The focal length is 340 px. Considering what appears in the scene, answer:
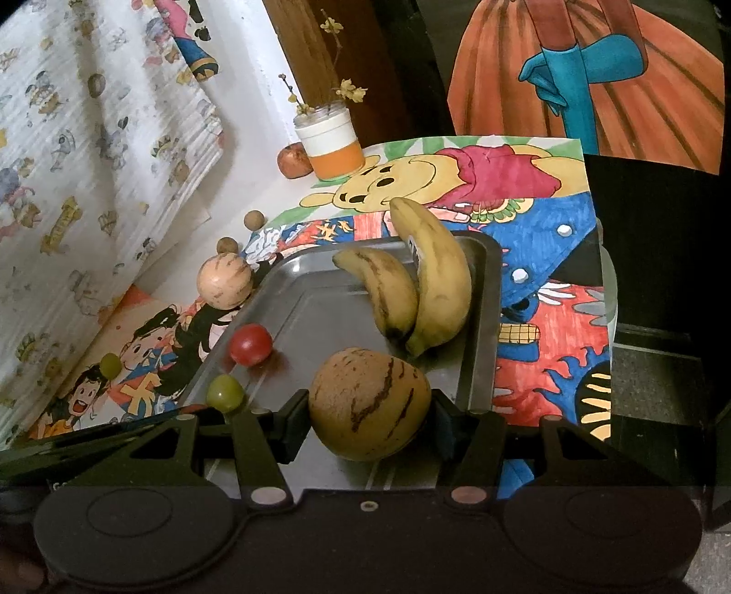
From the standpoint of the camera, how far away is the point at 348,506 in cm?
5.4

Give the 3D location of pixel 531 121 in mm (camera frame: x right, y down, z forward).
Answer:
(316, -377, 534)

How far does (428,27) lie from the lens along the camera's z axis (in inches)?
18.68

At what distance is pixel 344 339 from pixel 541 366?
0.13 m

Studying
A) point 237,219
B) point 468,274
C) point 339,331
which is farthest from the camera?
point 237,219

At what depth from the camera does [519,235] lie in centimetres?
23.0

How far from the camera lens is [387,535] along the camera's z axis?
0.05m

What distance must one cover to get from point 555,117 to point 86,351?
84.5cm

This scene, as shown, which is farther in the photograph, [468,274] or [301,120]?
[301,120]

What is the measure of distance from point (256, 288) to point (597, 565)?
0.30 metres

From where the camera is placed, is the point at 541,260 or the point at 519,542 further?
the point at 541,260

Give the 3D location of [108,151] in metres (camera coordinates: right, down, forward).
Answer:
(-0.325, -0.204, 0.297)

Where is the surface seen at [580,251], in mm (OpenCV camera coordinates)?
(146, -44, 202)

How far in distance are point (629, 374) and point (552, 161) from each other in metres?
0.70

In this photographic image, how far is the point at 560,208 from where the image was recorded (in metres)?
0.22

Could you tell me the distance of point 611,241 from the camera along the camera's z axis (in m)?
0.61

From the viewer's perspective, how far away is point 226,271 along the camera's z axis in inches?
10.97

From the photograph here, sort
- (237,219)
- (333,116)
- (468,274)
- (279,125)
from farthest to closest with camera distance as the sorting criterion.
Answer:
(279,125) > (237,219) > (333,116) > (468,274)

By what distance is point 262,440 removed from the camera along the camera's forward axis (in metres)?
0.08

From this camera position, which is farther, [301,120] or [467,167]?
[301,120]

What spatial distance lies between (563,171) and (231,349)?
0.38 meters

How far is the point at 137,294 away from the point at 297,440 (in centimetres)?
39.5

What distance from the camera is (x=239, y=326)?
0.26 meters
